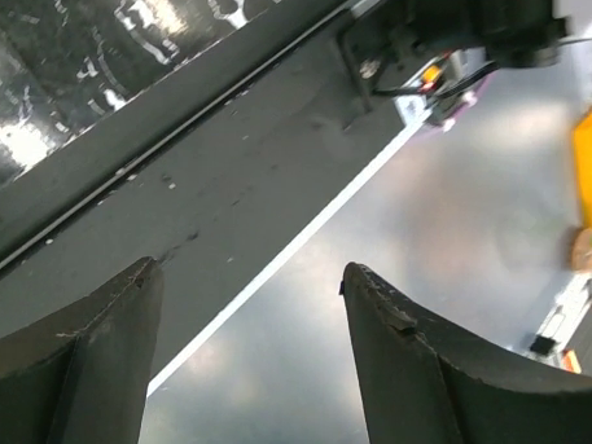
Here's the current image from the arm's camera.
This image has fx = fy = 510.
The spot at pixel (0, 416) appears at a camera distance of 2.2 in.
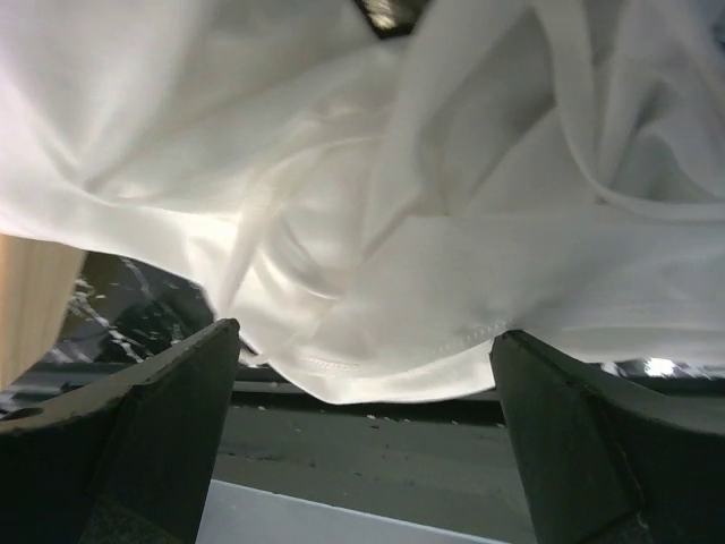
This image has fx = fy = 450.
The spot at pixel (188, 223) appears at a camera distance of 6.3 in.
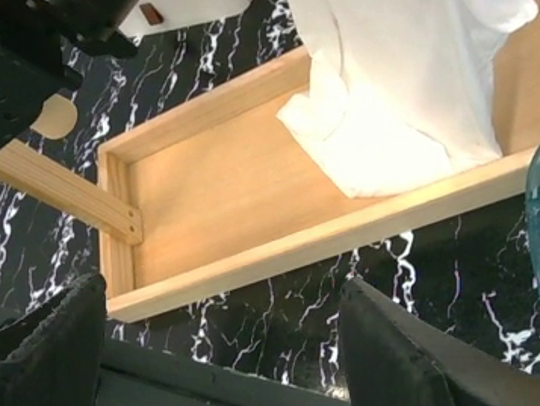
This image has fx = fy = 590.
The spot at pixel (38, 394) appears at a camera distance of 3.7 in.
